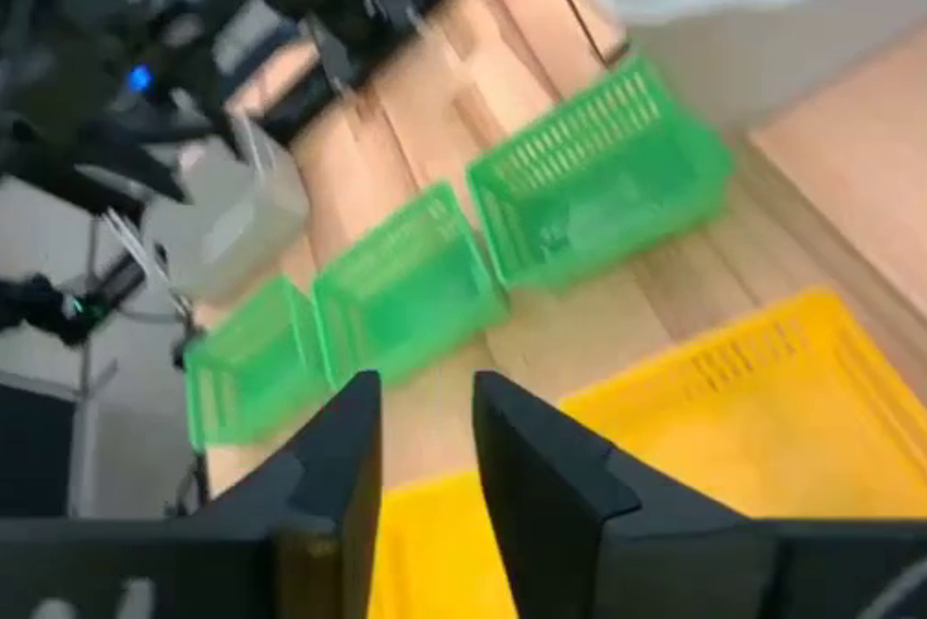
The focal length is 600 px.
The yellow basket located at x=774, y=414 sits 0.300 meters from the gripper's fingertips.
